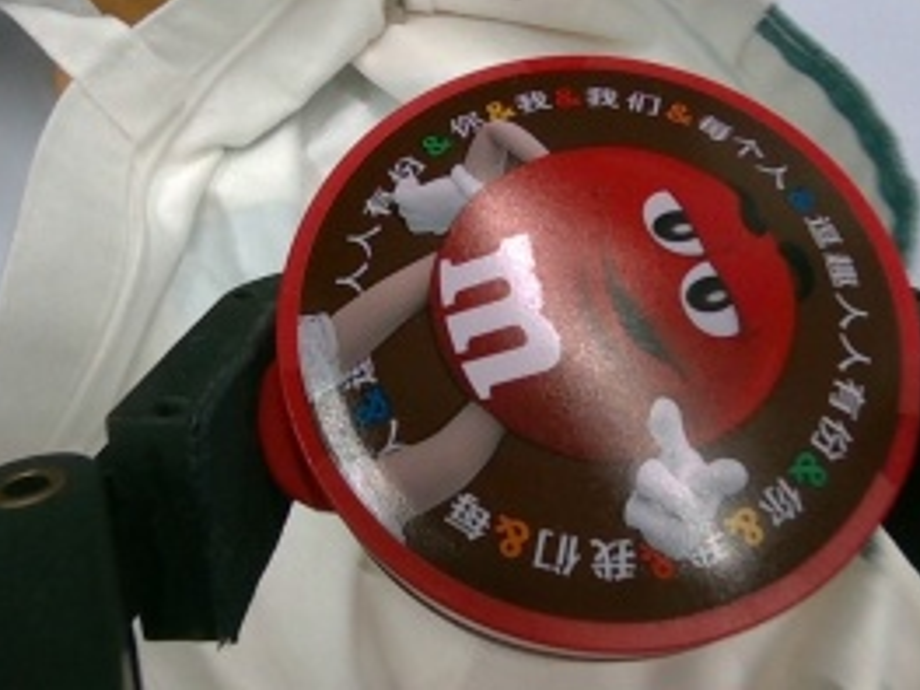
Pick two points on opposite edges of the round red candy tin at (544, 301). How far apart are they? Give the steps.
Real span ≈ 6.4 cm
Opposite edges: (375, 132), (823, 581)
Span in the image = √((823 - 375)² + (581 - 132)²) = 634 px
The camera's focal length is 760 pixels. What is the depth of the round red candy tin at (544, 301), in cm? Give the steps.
Distance = focal length · real span / span in the image = 760 · 6.4 / 634 = 7.7 cm
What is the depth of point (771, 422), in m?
0.074
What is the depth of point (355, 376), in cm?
7.4
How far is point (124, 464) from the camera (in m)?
0.066
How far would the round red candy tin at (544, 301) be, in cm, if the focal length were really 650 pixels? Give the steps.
Distance = focal length · real span / span in the image = 650 · 6.4 / 634 = 6.6 cm
